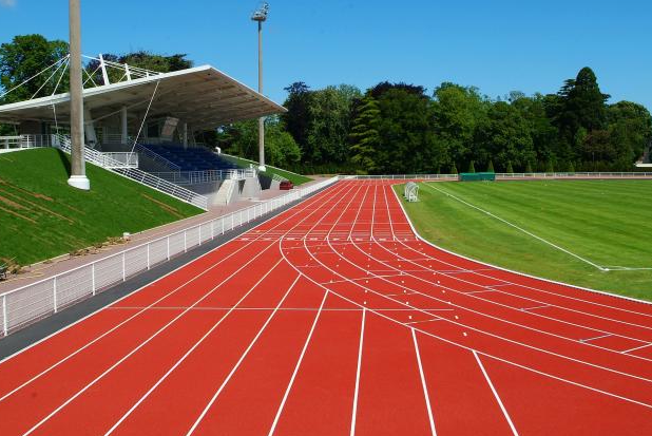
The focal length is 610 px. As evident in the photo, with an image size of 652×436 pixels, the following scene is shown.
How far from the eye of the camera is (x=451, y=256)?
73.6 ft

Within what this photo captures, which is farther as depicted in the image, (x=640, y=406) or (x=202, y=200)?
(x=202, y=200)

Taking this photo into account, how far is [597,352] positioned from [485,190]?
158 feet

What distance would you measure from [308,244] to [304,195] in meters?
28.1

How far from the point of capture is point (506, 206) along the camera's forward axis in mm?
40981

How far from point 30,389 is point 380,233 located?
2085cm

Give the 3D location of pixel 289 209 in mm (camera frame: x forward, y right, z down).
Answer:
(42624, -2500, -591)

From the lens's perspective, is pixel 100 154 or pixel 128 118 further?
pixel 128 118

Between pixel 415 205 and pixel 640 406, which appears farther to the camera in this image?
pixel 415 205

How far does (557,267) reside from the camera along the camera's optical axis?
19.6 meters

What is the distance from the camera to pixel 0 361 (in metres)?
11.1

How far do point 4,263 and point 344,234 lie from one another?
48.5 ft

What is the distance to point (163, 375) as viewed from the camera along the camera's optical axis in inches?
407

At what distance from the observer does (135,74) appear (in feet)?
262

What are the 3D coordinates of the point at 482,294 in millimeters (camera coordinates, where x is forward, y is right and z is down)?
(15919, 4104, 1988)

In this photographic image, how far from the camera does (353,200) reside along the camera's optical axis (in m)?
51.6

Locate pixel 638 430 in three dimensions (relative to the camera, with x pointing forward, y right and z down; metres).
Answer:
(7.91, 4.09, 2.77)

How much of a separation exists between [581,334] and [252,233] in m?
19.6

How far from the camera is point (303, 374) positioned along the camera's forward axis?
10.2 metres

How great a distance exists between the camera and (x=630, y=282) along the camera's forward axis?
55.5 ft

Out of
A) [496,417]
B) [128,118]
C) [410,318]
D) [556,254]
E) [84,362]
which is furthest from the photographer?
[128,118]

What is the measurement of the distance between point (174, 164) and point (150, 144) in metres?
5.75

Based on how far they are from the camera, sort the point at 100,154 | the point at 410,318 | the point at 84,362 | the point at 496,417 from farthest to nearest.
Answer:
1. the point at 100,154
2. the point at 410,318
3. the point at 84,362
4. the point at 496,417
